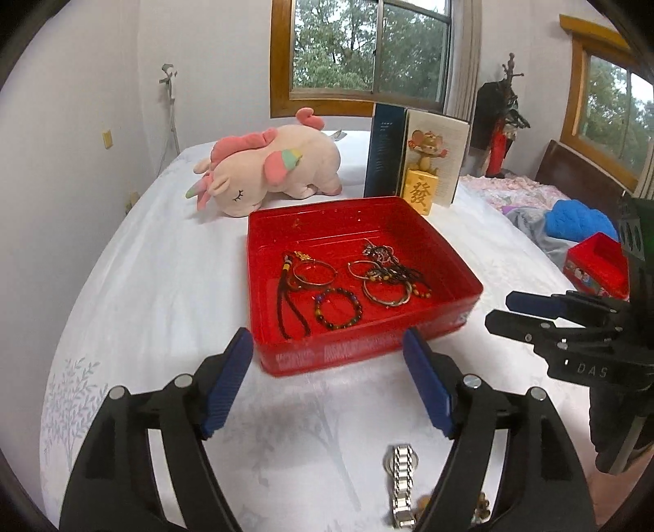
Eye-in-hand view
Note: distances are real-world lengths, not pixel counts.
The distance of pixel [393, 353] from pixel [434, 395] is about 195 mm.
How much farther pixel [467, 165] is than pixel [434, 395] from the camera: 1994 mm.
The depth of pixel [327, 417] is 209 mm.
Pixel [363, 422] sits 204 mm from the camera.
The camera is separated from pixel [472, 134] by 1821 mm.
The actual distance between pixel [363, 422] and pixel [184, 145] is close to 1939 mm.
